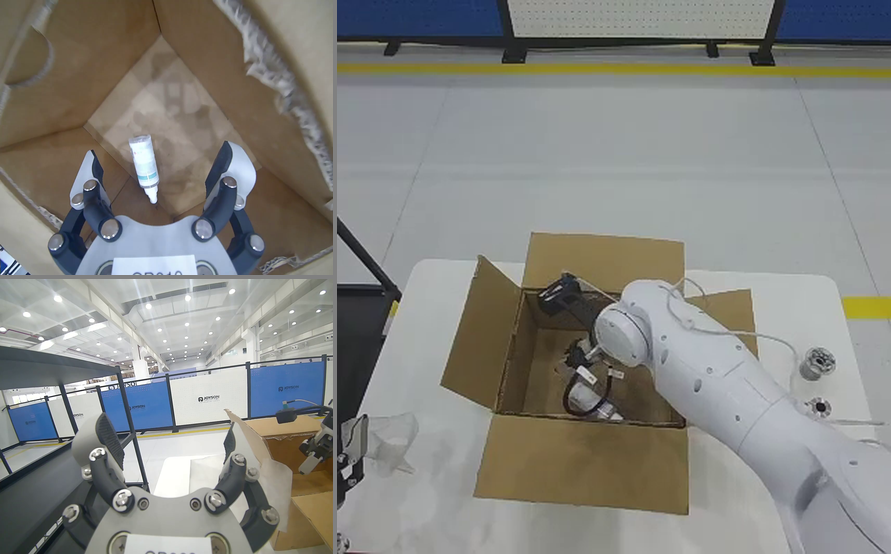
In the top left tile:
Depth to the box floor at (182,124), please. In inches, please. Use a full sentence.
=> In this image, the depth of the box floor at (182,124) is roughly 9.1in.
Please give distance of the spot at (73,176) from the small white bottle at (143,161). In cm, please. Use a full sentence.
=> Measured in 3D, the distance from the spot at (73,176) to the small white bottle at (143,161) is 10.1cm.
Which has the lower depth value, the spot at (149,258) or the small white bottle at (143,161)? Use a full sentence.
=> Between the spot at (149,258) and the small white bottle at (143,161), the one that comes first in depth is the spot at (149,258).
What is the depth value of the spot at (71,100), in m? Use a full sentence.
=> Relative to the camera, the spot at (71,100) sits at a depth of 0.162m.
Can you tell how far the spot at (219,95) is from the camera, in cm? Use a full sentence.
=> The z-distance from the camera to the spot at (219,95) is 17.0cm.
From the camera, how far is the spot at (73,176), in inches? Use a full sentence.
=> The z-distance from the camera to the spot at (73,176) is 7.2in.
